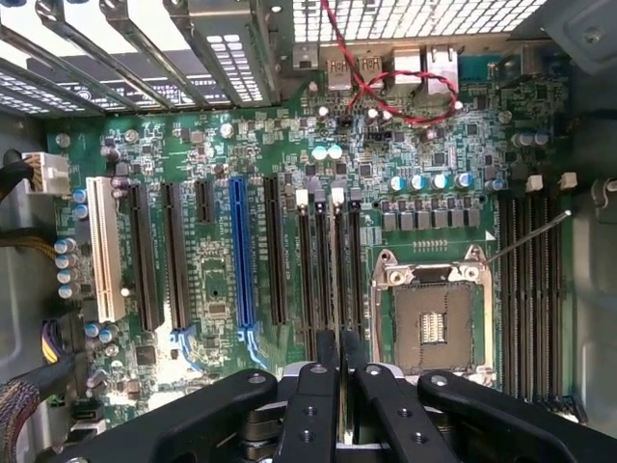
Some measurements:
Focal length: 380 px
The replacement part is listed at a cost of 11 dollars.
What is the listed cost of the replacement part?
The replacement part is listed at 11 dollars.
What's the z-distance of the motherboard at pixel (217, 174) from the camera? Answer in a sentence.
The motherboard at pixel (217, 174) lies at roughly 0.235 m from the camera.
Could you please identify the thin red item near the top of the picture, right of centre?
A red wire
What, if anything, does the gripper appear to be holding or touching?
The gripper appears to be holding a thin, upright, board-like piece between its black fingers.
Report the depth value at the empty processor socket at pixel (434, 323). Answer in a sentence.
In camera coordinates, the empty processor socket at pixel (434, 323) has a depth of 0.241 m.
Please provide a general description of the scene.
The photograph looks down into an open computer case containing a green circuit board with slots, connectors and many small components. A black gripper reaches in from the bottom of the view, and cables are visible along the left side and near the top.
